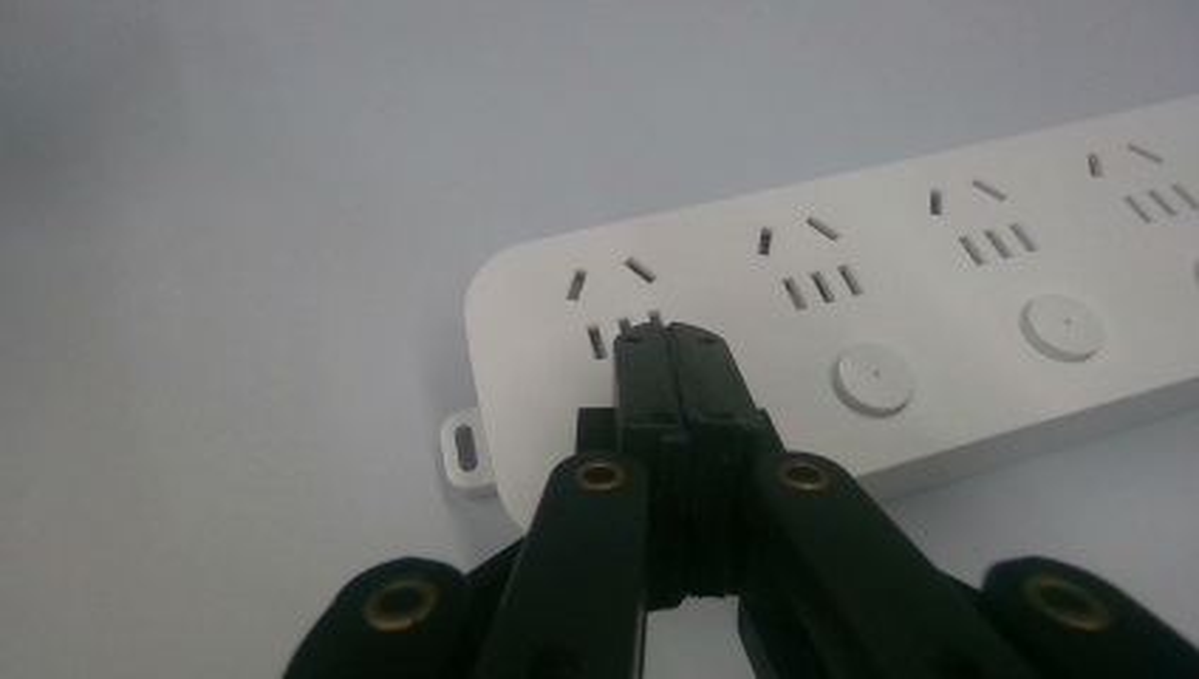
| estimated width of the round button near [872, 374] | 0.014 m |
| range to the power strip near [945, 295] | 0.127 m |
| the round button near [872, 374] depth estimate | 0.116 m |
